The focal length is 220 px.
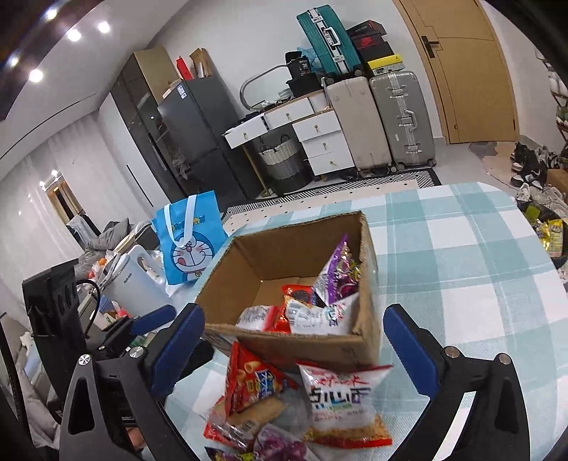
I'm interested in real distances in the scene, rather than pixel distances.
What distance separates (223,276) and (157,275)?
585 millimetres

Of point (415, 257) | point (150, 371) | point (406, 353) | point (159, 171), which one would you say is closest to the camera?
point (150, 371)

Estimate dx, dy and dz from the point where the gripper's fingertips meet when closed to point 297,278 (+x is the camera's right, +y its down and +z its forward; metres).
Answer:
(0.004, 0.019, 0.225)

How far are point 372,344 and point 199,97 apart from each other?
9.096 feet

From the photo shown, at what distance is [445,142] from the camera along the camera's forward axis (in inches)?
73.02

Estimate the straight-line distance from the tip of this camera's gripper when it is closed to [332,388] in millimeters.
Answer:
95

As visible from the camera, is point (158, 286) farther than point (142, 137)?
No

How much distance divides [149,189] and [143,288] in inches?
127.53

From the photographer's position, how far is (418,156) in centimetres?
142.9

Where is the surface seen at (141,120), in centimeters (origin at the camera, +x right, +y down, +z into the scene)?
(-227.6, -185.9, 224.4)

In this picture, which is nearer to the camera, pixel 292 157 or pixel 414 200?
pixel 414 200

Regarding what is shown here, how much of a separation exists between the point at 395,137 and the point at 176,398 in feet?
6.24

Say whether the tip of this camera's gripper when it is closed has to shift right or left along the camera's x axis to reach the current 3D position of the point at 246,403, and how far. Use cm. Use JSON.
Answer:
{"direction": "left", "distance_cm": 5.1}

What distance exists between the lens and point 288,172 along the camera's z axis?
6.980 feet

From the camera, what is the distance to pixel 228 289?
31.0cm

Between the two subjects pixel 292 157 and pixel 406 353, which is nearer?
pixel 406 353

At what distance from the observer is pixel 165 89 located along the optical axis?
6.421ft

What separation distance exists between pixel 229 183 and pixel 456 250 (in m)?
2.54

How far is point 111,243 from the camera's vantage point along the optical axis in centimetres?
147.4

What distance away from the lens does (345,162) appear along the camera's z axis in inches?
71.93

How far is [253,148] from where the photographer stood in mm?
2353

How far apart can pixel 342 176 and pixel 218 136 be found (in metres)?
1.48

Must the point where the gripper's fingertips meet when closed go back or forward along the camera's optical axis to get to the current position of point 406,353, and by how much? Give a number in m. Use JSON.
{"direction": "back", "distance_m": 0.050}

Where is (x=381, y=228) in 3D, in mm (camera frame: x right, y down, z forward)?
(167, -32, 395)

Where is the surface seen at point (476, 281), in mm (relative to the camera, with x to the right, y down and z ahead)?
(251, 49, 218)

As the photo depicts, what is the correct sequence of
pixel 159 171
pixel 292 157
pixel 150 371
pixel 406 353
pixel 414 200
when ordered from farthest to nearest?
pixel 159 171 → pixel 292 157 → pixel 414 200 → pixel 406 353 → pixel 150 371

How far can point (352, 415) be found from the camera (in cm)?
13.6
